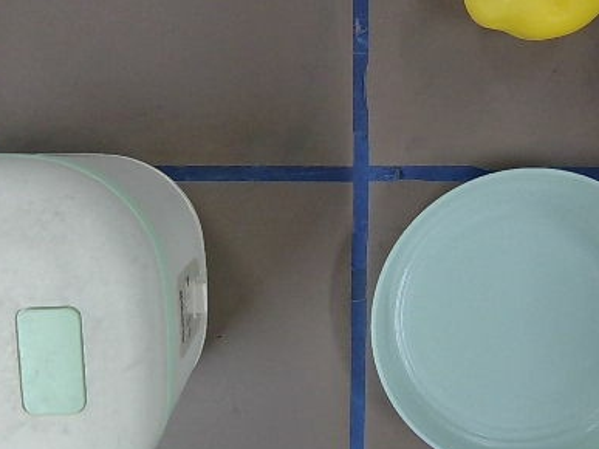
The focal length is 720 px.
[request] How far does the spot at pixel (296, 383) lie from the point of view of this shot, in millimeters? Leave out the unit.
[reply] 488
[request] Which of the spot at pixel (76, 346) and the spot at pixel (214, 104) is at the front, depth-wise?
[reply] spot at pixel (76, 346)
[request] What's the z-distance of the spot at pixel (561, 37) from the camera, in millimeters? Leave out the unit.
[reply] 448
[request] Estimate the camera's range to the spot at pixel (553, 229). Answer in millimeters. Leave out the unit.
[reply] 455
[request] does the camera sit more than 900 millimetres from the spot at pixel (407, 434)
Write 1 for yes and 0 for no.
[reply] 0
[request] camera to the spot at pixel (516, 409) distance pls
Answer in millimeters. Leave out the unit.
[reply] 471
